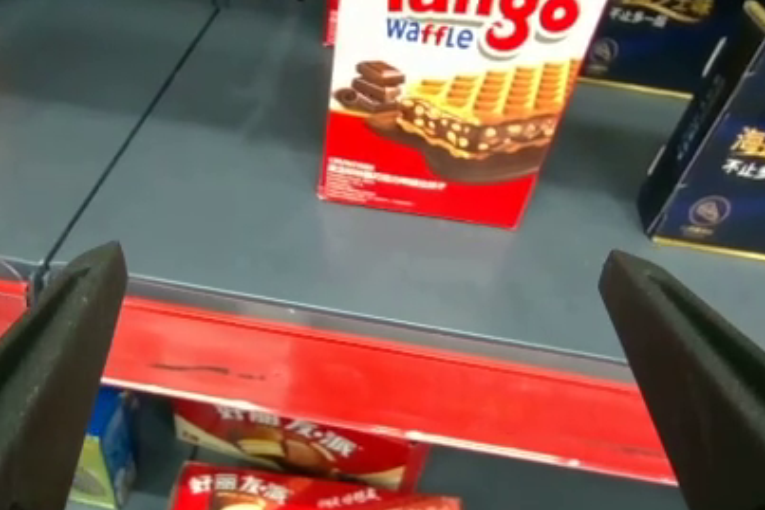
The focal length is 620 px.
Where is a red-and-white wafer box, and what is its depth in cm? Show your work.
Pixel: (450, 74)
Edges: (333, 59), (571, 86)
Size in the image = √((571 − 333)² + (86 − 59)²) = 240 px
True size ≈ 10.0 cm
Depth = focal length × true size / size in the image = 620 × 10.0 / 240 = 25.8 cm
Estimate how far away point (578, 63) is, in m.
0.251
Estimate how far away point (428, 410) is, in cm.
26.3
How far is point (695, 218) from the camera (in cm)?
30.7
